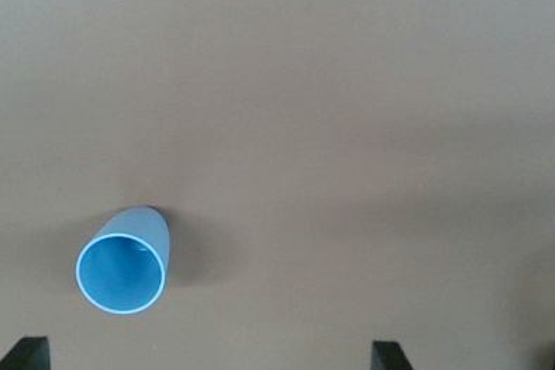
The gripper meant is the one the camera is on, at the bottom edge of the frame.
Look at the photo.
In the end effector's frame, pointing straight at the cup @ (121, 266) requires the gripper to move down.
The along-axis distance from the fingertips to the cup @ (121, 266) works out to 37.2 centimetres.
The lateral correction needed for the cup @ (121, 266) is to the left.
